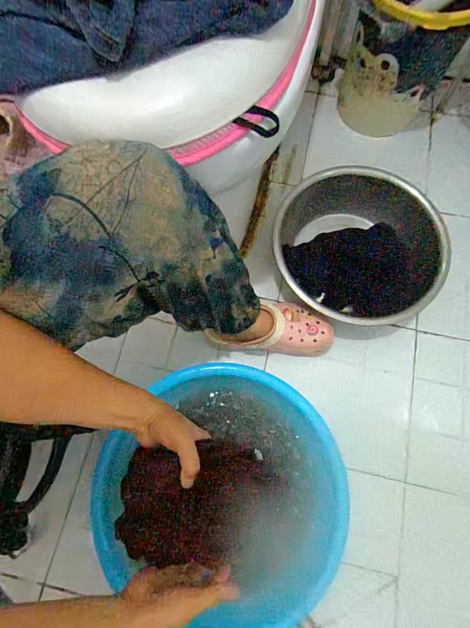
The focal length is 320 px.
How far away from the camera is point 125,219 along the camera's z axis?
0.242 metres

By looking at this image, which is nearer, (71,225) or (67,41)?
(71,225)

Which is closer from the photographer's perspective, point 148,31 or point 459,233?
point 148,31

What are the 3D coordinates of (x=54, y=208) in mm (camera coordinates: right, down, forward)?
(-133, -78, 236)

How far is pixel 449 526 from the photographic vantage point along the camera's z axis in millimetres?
590

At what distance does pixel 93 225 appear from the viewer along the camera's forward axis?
23.9 centimetres

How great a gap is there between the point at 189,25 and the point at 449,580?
0.881m

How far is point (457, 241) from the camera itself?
2.400 ft

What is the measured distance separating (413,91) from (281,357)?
0.655 m

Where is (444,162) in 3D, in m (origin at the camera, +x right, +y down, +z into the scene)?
(0.600, -0.434, 0.921)

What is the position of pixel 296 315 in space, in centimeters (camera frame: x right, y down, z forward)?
(11.8, 0.4, 61.8)

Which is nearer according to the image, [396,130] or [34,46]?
[34,46]

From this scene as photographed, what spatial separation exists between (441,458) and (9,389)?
71.7 centimetres

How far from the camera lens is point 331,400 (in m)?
0.666

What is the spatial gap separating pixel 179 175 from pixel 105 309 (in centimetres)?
15.5

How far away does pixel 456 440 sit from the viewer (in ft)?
2.064

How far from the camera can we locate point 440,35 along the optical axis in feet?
2.069

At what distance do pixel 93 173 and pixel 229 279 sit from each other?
0.197m

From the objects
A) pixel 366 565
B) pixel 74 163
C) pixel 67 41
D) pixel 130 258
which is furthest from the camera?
pixel 366 565

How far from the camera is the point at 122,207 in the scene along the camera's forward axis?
238 mm

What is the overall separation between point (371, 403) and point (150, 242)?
1.882ft

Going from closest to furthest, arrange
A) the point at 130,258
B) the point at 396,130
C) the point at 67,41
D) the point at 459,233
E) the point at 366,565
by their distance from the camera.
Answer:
the point at 130,258
the point at 67,41
the point at 366,565
the point at 459,233
the point at 396,130

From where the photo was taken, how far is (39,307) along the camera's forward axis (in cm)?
28.8
